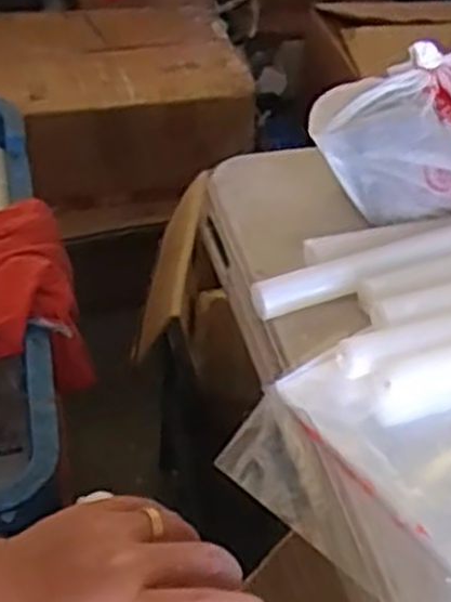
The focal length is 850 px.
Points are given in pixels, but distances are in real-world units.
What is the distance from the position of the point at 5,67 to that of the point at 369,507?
43.96 inches

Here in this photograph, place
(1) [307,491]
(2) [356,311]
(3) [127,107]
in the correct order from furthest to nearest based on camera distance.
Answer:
(3) [127,107]
(2) [356,311]
(1) [307,491]

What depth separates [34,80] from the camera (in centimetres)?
136.1

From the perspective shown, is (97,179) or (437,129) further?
(97,179)

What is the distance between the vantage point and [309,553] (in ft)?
1.964

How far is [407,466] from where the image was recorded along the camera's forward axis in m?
0.422

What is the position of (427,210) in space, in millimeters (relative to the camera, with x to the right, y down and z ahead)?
(131, -57, 561)

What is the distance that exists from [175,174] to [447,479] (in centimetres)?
103.0

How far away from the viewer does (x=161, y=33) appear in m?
1.473

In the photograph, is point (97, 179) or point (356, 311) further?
point (97, 179)

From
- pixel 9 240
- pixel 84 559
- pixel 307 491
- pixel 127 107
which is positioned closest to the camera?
pixel 84 559

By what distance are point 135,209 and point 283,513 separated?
39.75 inches

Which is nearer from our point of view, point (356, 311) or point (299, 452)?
point (299, 452)

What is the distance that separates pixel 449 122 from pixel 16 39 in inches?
39.93

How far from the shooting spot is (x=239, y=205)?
23.00 inches

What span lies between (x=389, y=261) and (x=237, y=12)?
4.271 ft

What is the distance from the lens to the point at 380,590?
38.9 cm

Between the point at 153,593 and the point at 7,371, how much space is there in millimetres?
542

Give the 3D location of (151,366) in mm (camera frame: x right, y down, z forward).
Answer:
(-105, 95, 1212)

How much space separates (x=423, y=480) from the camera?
418mm

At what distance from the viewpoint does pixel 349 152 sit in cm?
54.4

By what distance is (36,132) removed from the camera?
1.284 metres

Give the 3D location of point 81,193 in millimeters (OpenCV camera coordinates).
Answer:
(-227, -167, 1379)
